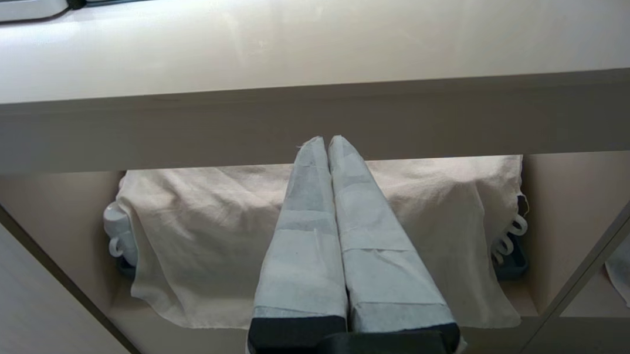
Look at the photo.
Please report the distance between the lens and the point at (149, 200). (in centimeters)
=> That's 70 cm.
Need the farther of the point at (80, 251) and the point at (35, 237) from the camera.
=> The point at (80, 251) is deeper.
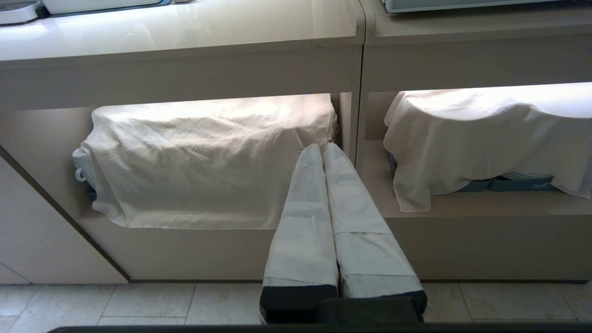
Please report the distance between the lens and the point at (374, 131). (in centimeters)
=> That's 103 cm.
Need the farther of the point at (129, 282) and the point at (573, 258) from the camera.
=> The point at (129, 282) is deeper.
